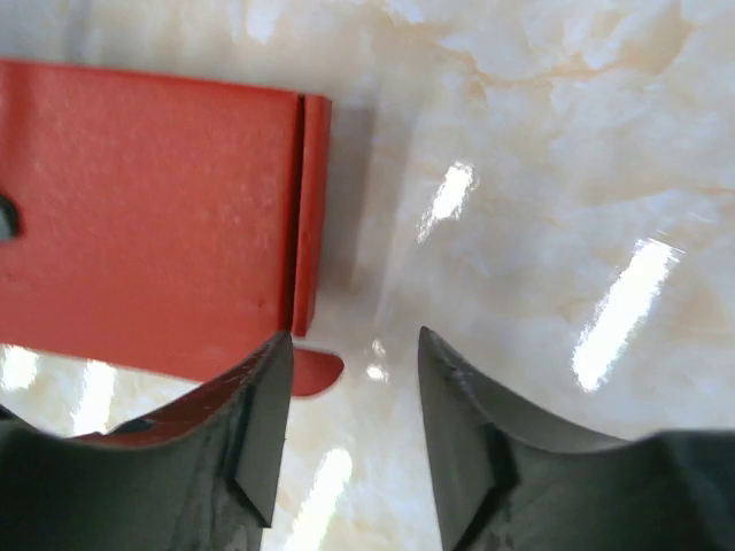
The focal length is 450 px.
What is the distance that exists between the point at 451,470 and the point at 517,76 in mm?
123

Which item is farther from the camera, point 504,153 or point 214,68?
point 214,68

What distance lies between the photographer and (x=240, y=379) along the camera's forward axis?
9.9 centimetres

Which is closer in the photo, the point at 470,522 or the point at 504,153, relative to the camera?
the point at 470,522

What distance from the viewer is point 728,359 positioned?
0.463ft

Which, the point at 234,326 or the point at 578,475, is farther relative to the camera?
the point at 234,326

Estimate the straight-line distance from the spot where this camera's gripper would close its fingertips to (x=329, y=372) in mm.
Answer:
21

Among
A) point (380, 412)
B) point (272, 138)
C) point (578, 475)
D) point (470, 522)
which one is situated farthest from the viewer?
point (380, 412)

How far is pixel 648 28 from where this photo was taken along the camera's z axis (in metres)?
0.13

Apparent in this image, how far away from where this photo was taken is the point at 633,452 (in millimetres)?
36

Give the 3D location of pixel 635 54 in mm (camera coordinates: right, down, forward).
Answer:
(81, -68, 134)

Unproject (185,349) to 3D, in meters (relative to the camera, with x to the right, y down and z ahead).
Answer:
(-0.066, 0.026, 0.164)

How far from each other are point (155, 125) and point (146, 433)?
0.11m

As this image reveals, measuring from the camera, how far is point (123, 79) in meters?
0.14

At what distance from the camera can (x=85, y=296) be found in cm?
16.2

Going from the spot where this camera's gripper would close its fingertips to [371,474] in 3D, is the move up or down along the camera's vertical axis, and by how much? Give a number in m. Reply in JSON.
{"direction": "down", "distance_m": 0.063}

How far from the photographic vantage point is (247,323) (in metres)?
0.16

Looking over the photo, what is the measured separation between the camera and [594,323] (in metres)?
0.15

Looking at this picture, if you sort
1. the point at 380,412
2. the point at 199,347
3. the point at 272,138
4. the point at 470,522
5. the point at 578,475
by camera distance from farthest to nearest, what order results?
the point at 380,412 > the point at 199,347 > the point at 272,138 > the point at 470,522 > the point at 578,475

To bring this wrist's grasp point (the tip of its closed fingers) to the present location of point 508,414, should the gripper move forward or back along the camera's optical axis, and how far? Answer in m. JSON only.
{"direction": "back", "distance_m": 0.067}

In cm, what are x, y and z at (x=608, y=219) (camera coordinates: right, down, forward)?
(7.8, -1.9, 14.5)

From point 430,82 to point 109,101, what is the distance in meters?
0.11

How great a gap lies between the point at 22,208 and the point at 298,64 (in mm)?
111

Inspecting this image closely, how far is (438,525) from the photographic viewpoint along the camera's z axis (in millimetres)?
101

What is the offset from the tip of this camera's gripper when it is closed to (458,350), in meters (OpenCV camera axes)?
(0.038, 0.007, 0.020)

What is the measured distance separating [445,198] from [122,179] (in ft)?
0.36

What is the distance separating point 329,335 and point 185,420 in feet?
0.36
